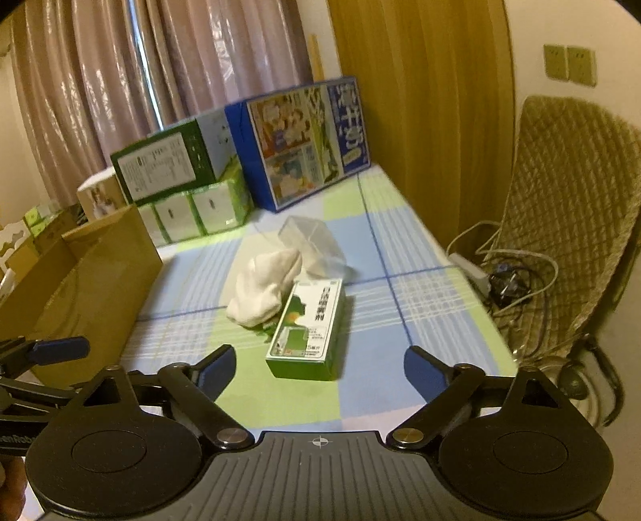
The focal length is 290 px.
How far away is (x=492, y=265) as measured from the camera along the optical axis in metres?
0.80

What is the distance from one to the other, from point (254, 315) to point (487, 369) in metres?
0.24

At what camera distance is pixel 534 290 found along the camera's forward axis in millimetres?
659

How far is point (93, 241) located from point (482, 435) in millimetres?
626

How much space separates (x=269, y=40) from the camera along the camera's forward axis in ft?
3.68

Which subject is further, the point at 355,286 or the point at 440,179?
the point at 440,179

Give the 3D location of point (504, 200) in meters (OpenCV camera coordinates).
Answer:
(0.602, -0.251, 0.822)

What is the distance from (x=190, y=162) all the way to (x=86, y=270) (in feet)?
0.91

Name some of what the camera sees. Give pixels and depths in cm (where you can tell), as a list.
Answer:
- clear plastic container (312, 244)
- open cardboard box (80, 264): 28.3 cm
- crumpled white cloth (264, 287): 33.3 cm

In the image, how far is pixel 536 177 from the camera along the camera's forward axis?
57.9 centimetres

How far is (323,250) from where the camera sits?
35.4 centimetres

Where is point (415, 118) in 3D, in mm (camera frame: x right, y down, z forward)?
(246, -408, 662)

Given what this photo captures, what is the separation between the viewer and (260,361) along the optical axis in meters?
0.30

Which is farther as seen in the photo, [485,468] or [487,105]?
[487,105]

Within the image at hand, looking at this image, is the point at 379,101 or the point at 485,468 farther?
the point at 379,101

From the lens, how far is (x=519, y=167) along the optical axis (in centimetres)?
63.3

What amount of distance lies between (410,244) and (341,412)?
26.1 cm

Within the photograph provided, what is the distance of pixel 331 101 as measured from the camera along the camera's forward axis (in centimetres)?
54.3
